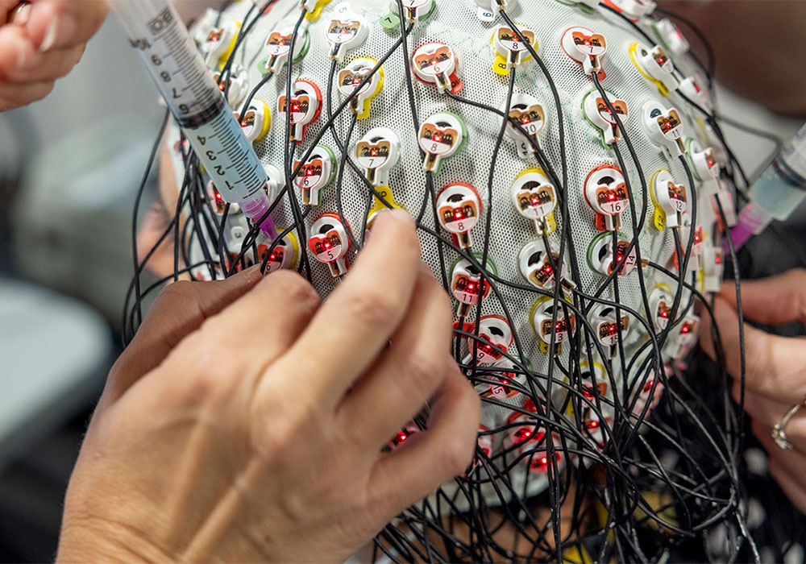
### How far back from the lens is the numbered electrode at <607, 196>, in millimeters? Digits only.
240

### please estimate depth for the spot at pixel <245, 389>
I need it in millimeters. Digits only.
188

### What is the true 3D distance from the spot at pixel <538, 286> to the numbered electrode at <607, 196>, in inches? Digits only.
1.3

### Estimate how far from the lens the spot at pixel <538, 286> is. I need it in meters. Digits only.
0.246

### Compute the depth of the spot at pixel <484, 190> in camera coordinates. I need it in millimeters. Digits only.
240

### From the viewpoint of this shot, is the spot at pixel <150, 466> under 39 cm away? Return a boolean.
True

